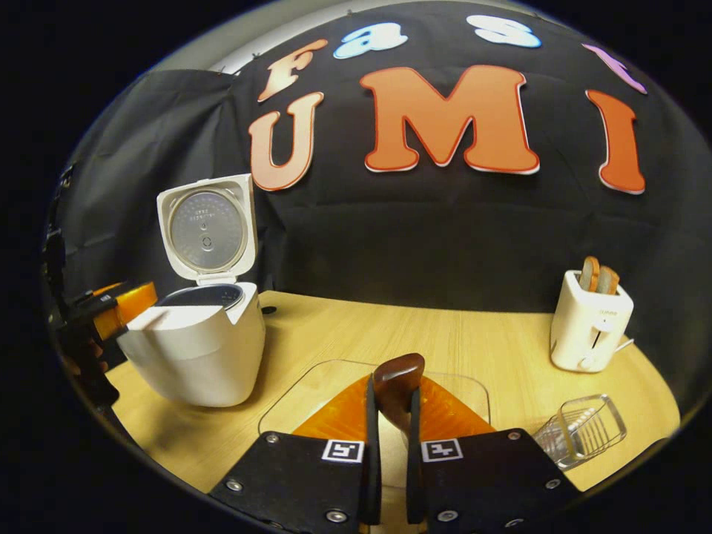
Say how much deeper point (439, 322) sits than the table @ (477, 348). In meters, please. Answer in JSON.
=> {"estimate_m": 0.114}
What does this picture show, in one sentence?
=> A gripper holds a dark brown object above a light wooden table with kitchen items on it, in front of a black backdrop decorated with large letters.
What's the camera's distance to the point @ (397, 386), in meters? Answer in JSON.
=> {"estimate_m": 0.105}
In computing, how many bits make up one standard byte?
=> One standard byte is made up of eight bits.
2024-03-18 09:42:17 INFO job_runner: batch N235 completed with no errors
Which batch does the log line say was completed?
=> The log line says batch N235 was completed.
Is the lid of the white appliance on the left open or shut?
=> Open
